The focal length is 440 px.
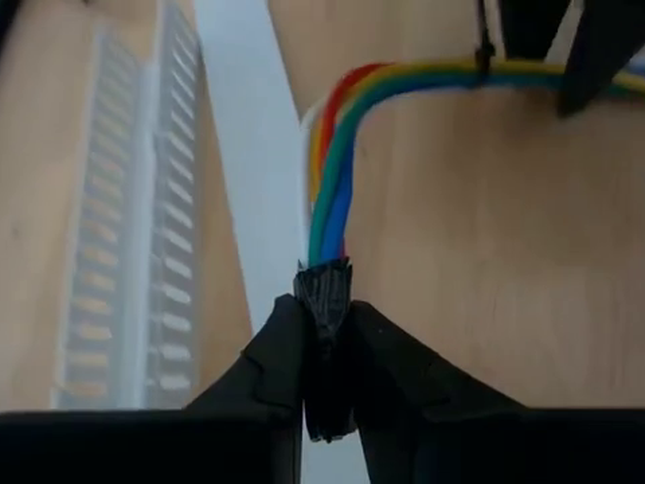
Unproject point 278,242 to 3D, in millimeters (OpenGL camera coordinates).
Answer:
(-23, 0, -228)

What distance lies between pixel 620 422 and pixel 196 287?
0.715 ft

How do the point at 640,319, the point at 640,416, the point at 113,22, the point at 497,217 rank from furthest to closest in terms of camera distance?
the point at 113,22
the point at 497,217
the point at 640,319
the point at 640,416

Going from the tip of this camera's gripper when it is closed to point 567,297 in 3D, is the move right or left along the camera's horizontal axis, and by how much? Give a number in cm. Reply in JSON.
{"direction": "right", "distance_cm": 10.0}

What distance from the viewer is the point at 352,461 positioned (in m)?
0.184

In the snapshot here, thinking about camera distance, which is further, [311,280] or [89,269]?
[89,269]

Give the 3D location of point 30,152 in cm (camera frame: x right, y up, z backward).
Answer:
(-21.6, 6.6, -30.4)

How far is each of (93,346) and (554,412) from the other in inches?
10.07

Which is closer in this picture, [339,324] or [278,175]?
[339,324]

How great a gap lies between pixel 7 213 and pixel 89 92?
10.4 centimetres

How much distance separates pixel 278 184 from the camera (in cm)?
23.9

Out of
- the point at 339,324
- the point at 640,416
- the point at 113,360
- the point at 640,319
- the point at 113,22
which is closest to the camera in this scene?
the point at 640,416

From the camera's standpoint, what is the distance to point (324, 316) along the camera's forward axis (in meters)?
0.096

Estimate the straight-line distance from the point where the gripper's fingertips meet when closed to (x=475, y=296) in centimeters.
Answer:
11.0

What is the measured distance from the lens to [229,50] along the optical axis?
0.278 metres

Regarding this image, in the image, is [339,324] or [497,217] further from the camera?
[497,217]

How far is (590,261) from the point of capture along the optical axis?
191mm

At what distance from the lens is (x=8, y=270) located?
0.274m

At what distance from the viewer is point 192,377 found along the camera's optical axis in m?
0.216

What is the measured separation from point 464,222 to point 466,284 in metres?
0.030

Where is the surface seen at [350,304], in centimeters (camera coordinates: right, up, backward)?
(0.6, -1.5, -10.3)

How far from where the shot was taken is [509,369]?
0.609ft

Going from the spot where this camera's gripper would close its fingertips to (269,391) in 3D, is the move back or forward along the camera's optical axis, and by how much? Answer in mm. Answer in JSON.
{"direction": "back", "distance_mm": 48}

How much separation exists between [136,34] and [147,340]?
24.1cm

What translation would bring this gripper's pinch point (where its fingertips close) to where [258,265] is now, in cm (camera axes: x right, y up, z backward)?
(-3.6, 0.8, -11.7)

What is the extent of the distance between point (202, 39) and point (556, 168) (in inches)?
9.06

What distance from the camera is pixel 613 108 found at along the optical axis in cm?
20.9
